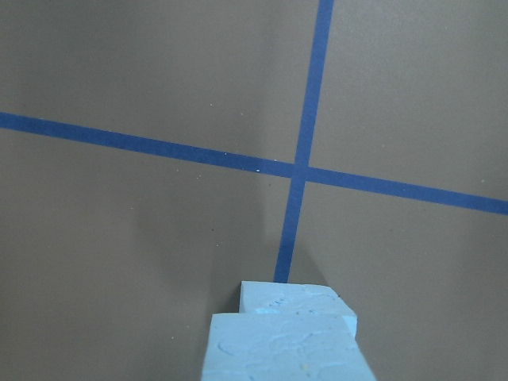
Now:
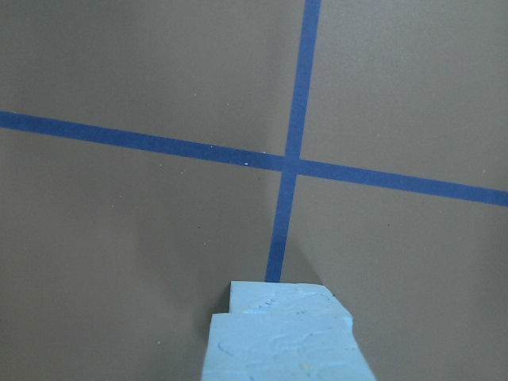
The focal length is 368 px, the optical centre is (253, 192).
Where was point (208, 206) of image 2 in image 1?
[221, 210]
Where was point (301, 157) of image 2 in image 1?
[309, 165]
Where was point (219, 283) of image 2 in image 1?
[230, 283]
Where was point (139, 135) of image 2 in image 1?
[157, 141]
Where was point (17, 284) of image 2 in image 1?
[39, 281]
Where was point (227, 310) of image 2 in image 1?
[235, 309]
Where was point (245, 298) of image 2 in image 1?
[256, 297]
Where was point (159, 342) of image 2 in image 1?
[172, 338]
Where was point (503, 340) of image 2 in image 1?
[499, 342]
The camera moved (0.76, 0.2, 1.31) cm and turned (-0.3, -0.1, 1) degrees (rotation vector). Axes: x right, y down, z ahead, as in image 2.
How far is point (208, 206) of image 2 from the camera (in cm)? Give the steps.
In image 1: (221, 210)
Lens distortion: small
Corrected for the turn = (221, 210) rotated by (0.3, 0.1, -1) degrees = (222, 209)
Disparity in x = 222 - 208 = 14 px
Pixels from centre = 222 - 253 = -31 px
Depth = (focal length * move right - pixels from centre * move ahead) / disparity = (368 * 0.76 - (-31) * 1.31) / 14 = (279.68 - (-40.61)) / 14 = 320.29 / 14 = 22.9 cm
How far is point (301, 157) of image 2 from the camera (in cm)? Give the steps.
In image 1: (309, 165)
Lens distortion: small
Corrected for the turn = (309, 165) rotated by (0.3, 0.1, -1) degrees = (309, 162)
Disparity in x = 309 - 301 = 8 px, too small to triangulate
Estimated depth ≈ 23.8 cm
